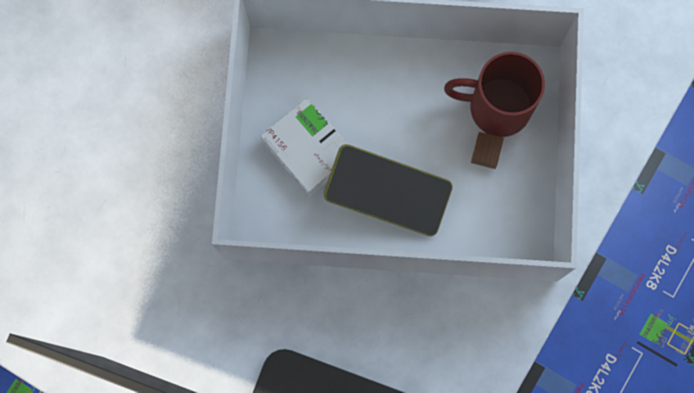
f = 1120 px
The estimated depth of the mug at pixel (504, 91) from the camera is 138 cm.
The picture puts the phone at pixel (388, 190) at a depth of 132 cm.
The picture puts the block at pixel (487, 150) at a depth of 134 cm.
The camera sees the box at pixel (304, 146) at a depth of 134 cm.
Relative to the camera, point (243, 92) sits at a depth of 137 cm.
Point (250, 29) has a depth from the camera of 140 cm.
